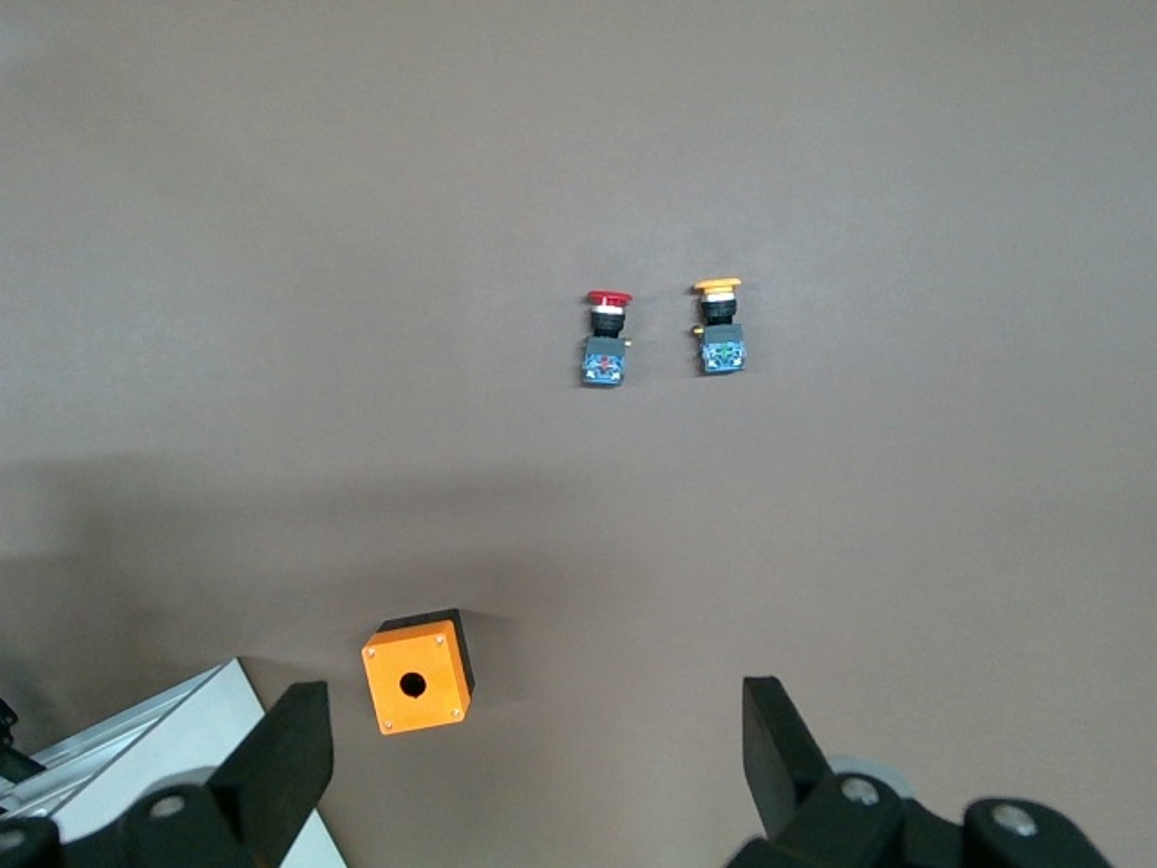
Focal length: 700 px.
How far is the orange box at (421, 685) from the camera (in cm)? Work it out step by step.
Real span ≈ 9.5 cm
Edge pixels: (408, 616), (429, 726)
Span in pixels = sqrt((429 - 408)^2 + (726 - 616)^2) = 112 px
Depth = focal length * real span / span in pixels = 700 * 9.5 / 112 = 59.4 cm
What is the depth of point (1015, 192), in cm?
59.0
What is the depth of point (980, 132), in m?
0.585
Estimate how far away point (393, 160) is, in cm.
59.3
